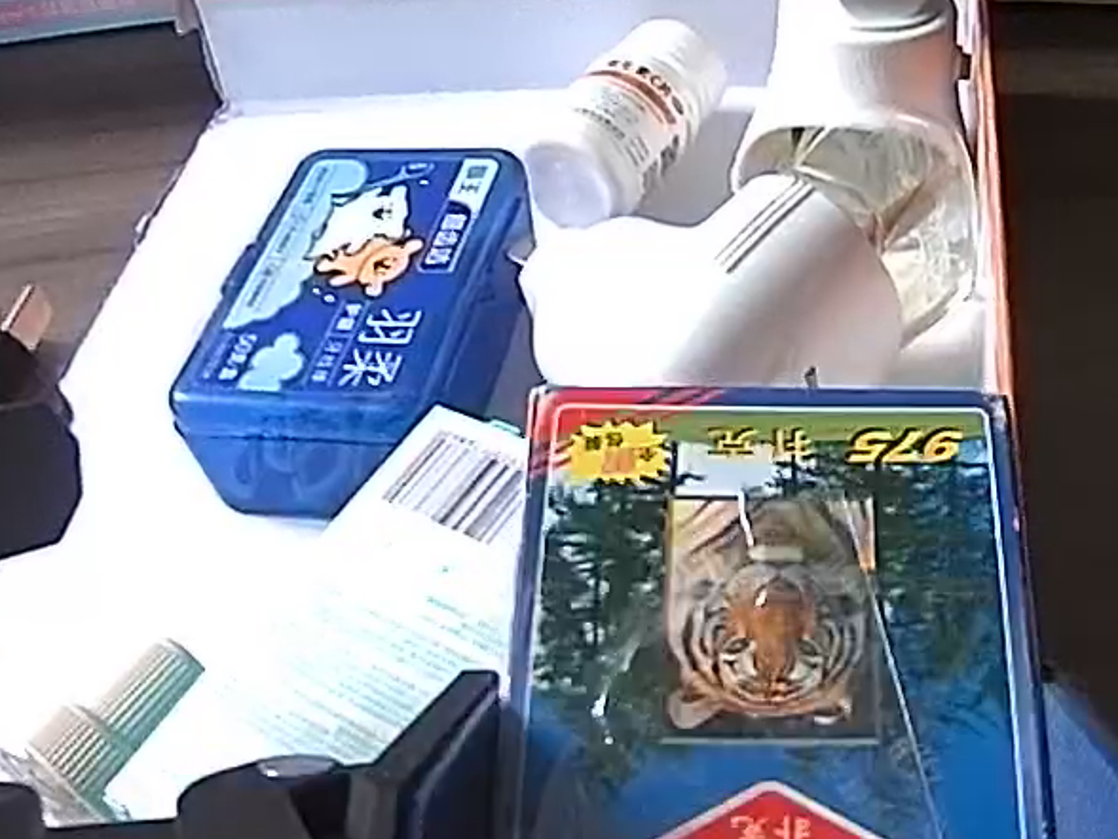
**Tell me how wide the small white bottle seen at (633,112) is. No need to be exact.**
Best guess: 3 centimetres.

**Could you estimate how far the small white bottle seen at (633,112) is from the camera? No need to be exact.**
Roughly 34 centimetres.

